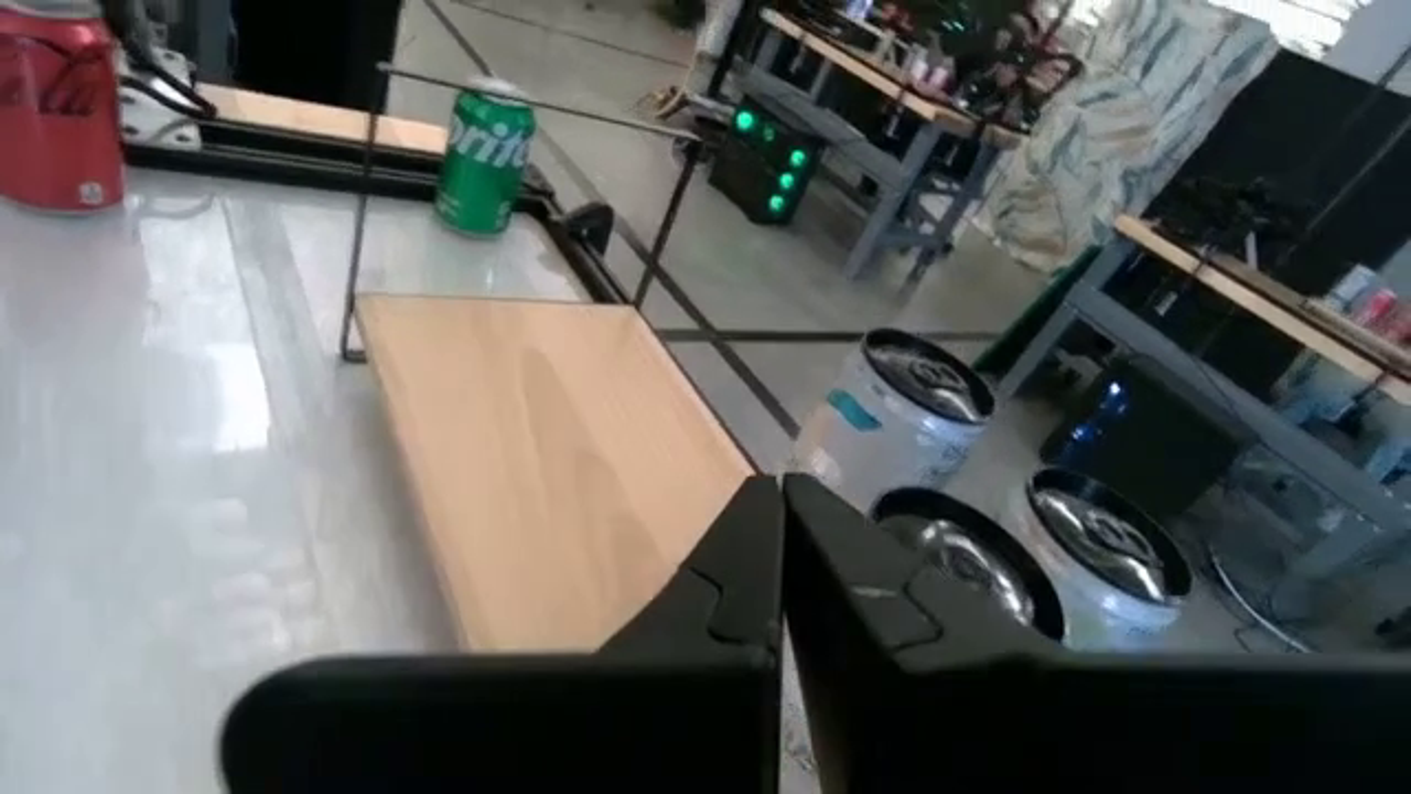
<question>Would you be wrong to say the red cola can located at (60, 151) is in neither the centre nor the left of the picture?</question>
<answer>Yes.</answer>
<question>To get the red cola can located at (60, 151) more centred, should the arm rotate the camera a bit left?</question>
<answer>Yes.</answer>
<question>To centre the canned beverage located at (492, 120) in view, should the wrist camera pan left or right?</question>
<answer>Left.</answer>
